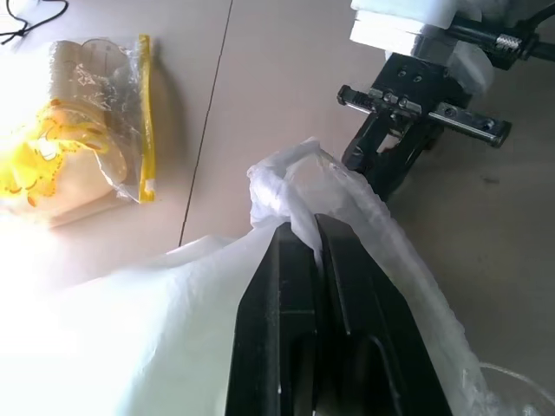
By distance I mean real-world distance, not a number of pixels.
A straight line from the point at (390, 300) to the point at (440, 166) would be 186mm long.
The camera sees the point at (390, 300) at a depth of 63mm.
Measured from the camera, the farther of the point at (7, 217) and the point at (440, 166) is the point at (7, 217).
